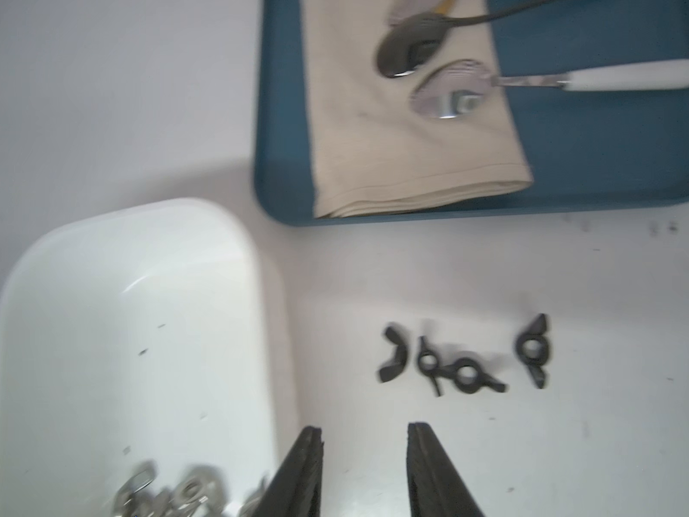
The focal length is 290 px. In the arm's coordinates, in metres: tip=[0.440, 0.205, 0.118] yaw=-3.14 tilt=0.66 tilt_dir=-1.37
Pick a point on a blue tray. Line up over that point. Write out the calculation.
Blue tray: at (622, 149)
Spot straight below the gripper: (362, 377)
Offset right in the picture ≈ 0.168 m
Offset up in the picture ≈ 0.137 m
Picture right, in the arm's axes = (cos(yaw), sin(yaw)) = (cos(-3.14), sin(-3.14)) = (-1.000, -0.002)
Picture up, in the arm's axes = (-sin(yaw), cos(yaw)) = (0.002, -1.000)
Move = offset right * picture right + offset up * picture up = 0.168 * (-1.000, -0.002) + 0.137 * (0.002, -1.000) = (-0.168, -0.137) m
Target = tip + move = (0.440, 0.205) + (-0.168, -0.137) = (0.272, 0.068) m
Distance to move = sqrt((-0.168)^2 + (-0.137)^2) = 0.217 m
Lined up to begin with (within 0.02 m)? 0.217 >= 0.02, so no
